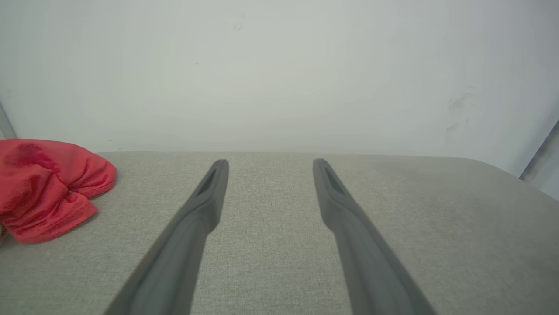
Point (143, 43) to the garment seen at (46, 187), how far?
413 mm
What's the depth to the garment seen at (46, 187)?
243 mm
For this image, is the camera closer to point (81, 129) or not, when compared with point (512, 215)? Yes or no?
No
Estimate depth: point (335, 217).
77 mm
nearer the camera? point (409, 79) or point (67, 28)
Point (67, 28)
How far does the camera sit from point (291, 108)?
632 mm
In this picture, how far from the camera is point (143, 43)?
512 mm
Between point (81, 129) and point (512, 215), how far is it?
1005 mm
